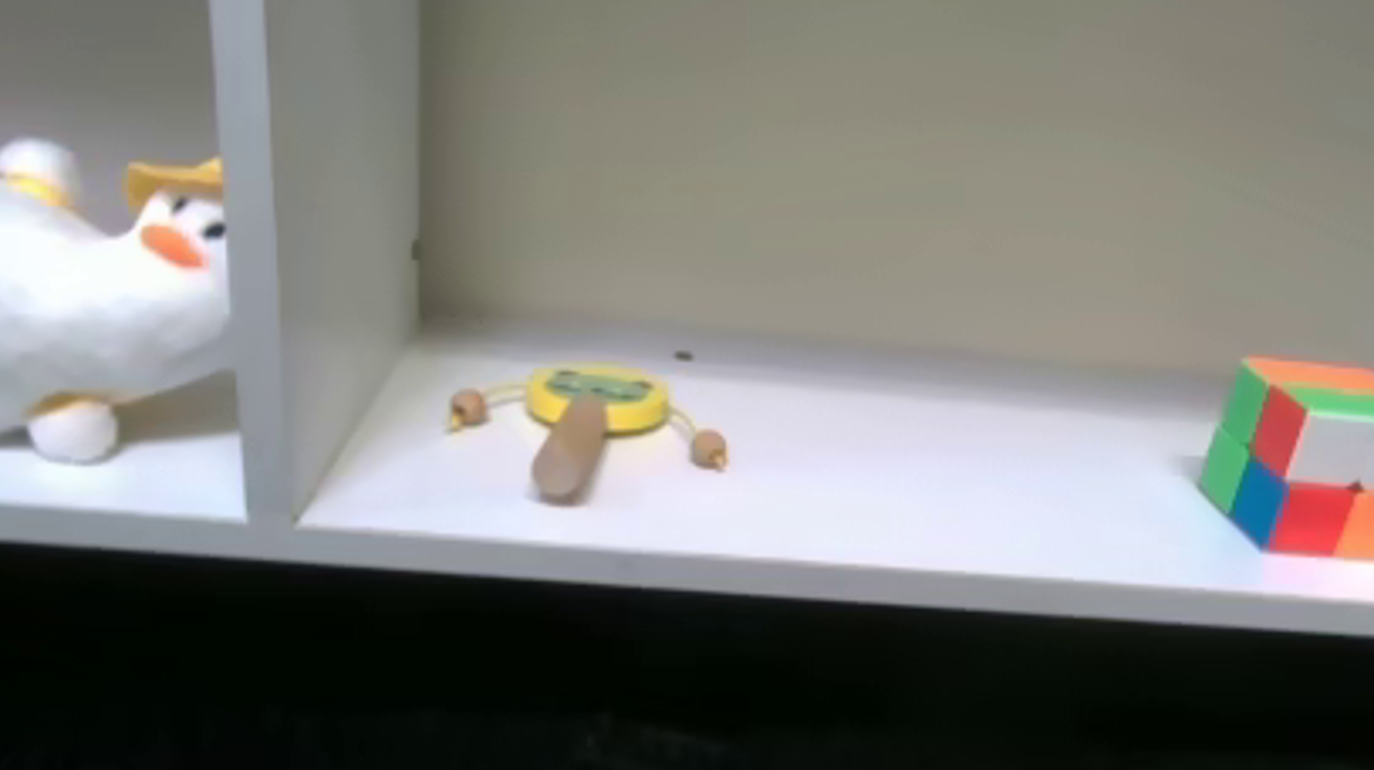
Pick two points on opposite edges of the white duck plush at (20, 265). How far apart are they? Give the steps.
Physical size ≈ 8.3 cm
Opposite edges: (20, 143), (20, 427)
Size in the image = 427 - 143 = 284 px
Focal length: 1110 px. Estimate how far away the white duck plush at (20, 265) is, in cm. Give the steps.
Distance = focal length · physical size / size in the image = 1110 · 8.3 / 284 = 32.4 cm
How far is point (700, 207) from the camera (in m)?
0.440
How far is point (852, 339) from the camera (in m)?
0.474
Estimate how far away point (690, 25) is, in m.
0.410
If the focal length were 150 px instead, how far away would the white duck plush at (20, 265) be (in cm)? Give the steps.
Distance = focal length · physical size / size in the image = 150 · 8.3 / 284 = 4.4 cm
